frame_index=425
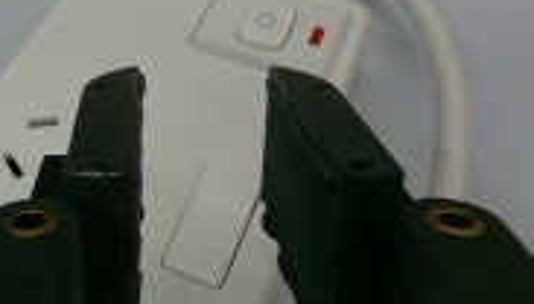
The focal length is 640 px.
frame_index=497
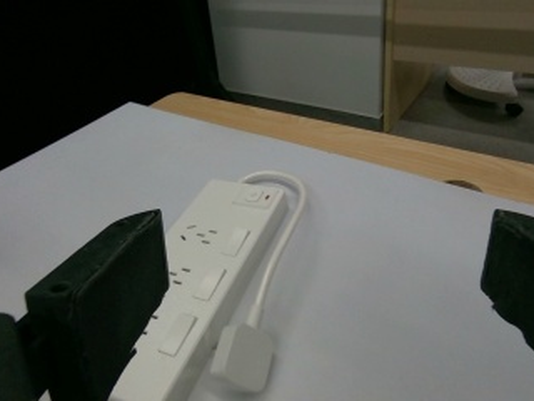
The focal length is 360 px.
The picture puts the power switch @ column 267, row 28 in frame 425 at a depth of seventeen centimetres.
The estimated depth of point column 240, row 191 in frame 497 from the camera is thirty-six centimetres.
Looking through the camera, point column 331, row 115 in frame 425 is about nine centimetres away.
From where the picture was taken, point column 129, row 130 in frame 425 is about eight centimetres away.
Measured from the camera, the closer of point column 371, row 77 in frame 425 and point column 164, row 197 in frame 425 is point column 164, row 197 in frame 425.
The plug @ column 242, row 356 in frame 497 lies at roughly twenty-three centimetres from the camera.
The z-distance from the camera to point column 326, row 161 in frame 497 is forty-two centimetres.
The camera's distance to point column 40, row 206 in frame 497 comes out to forty-five centimetres.
